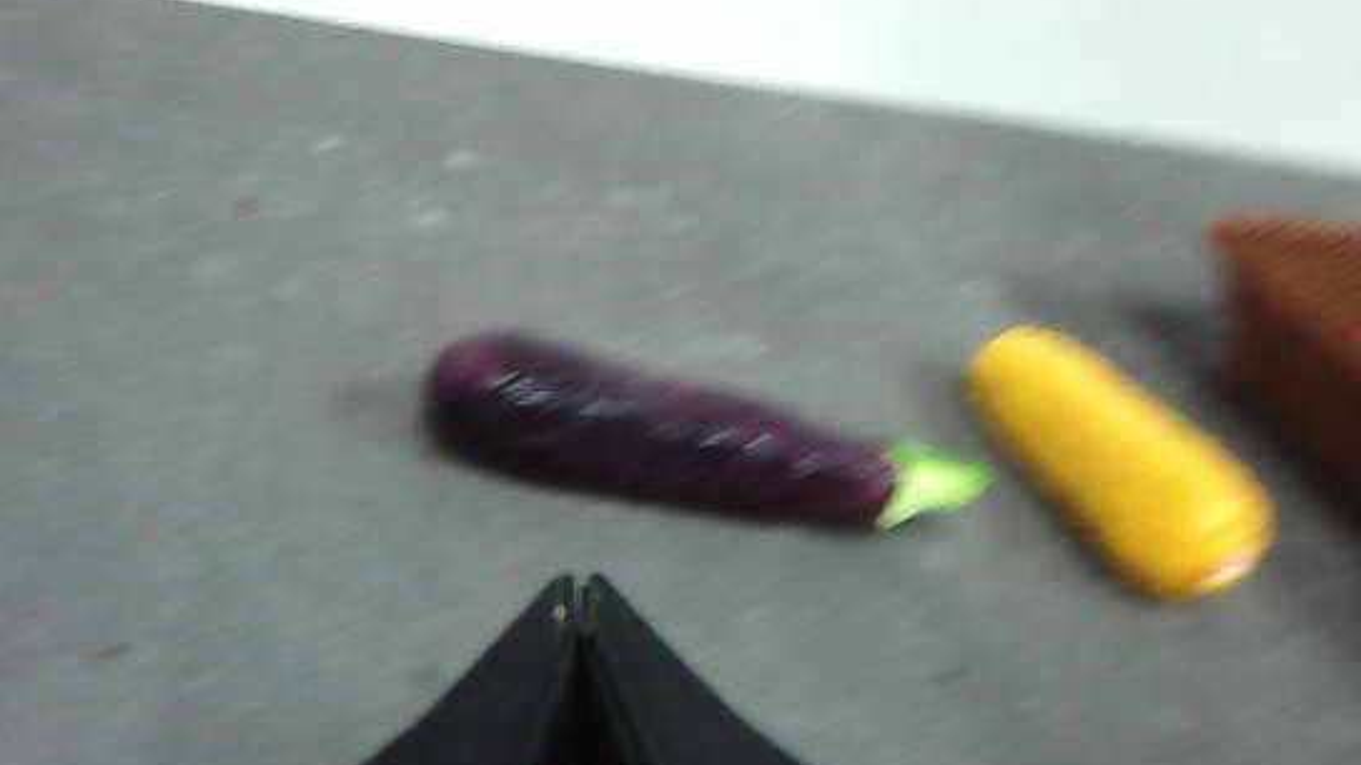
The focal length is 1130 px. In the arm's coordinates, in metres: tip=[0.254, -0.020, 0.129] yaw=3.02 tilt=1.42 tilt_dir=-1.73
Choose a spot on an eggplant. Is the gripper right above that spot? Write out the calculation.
Eggplant: at (652, 432)
Spot straight below the gripper: below the picture
Gap right in the picture ≈ 0.040 m
Gap up in the picture ≈ 0.189 m
Picture right, in the arm's axes = (cos(yaw), sin(yaw)) = (cos(3.02), sin(3.02)) = (-0.993, 0.121)
Picture up, in the arm's axes = (-sin(yaw), cos(yaw)) = (-0.121, -0.993)
Move = gap right · picture right + gap up · picture up = 0.040 · (-0.993, 0.121) + 0.189 · (-0.121, -0.993) = (-0.063, -0.183) m
Goal = tip + move = (0.254, -0.020) + (-0.063, -0.183) = (0.191, -0.203) m
Distance to move = √((-0.063)² + (-0.183)²) = 0.194 m
Lined up (within 0.02 m)? 0.194 ≥ 0.02, so no
